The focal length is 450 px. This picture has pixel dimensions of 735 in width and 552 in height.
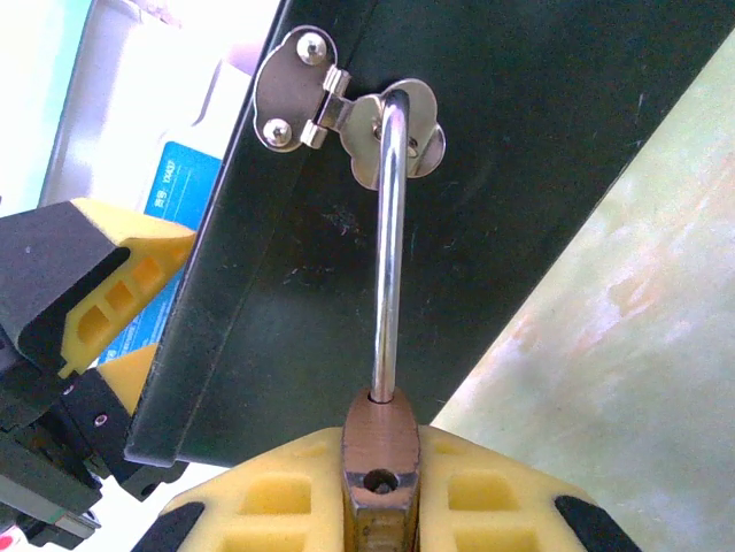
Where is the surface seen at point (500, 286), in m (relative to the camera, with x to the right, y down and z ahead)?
(0.035, 0.003, 0.119)

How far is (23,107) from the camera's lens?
0.225 metres

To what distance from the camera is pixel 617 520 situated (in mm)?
82

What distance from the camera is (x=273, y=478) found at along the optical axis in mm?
72

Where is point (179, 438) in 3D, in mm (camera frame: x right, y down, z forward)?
(-58, 49, 135)

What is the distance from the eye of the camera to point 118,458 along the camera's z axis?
17.1 cm

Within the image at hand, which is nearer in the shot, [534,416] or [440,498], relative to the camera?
[440,498]

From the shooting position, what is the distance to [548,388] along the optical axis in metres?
0.106

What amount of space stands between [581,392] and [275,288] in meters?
0.076

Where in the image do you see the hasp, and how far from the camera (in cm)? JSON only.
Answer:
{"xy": [345, 115], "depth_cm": 8.6}

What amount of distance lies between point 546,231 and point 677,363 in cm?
4.3

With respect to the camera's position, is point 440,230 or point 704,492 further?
point 440,230

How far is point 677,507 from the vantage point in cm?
7.4

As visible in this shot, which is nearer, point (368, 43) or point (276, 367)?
point (368, 43)

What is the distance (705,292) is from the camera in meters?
0.081

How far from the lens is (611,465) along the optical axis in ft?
0.285

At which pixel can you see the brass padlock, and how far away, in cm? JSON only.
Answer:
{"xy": [385, 454], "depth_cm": 7.5}

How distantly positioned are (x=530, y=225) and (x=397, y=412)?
2.29 inches

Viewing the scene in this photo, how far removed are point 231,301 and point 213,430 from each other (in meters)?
0.049
